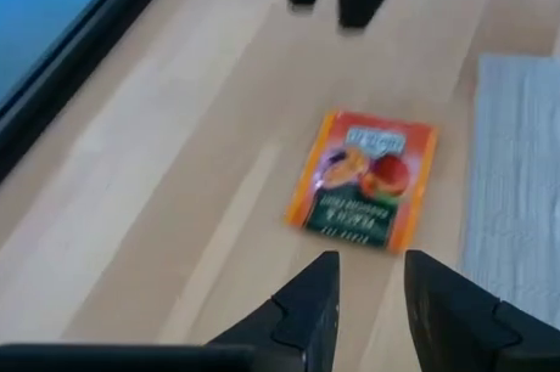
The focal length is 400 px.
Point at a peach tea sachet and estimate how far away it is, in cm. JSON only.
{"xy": [365, 174], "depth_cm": 20.8}
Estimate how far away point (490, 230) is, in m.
0.19
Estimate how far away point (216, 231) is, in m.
0.21
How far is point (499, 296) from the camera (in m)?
0.18
